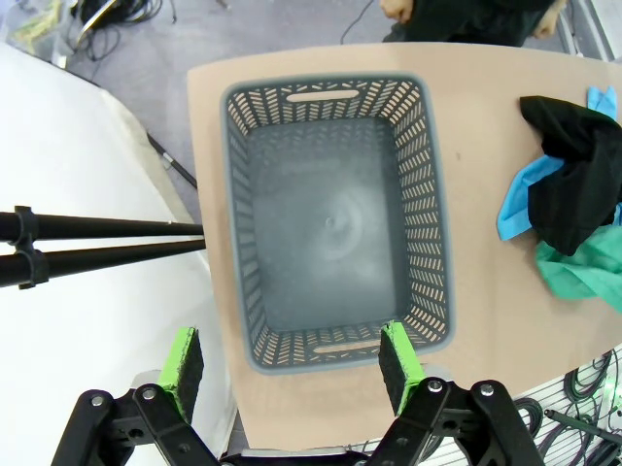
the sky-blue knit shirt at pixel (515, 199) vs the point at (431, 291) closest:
The point at (431, 291).
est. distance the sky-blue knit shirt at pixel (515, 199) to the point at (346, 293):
30 centimetres.
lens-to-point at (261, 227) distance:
47 centimetres.
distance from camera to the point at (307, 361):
36 centimetres.
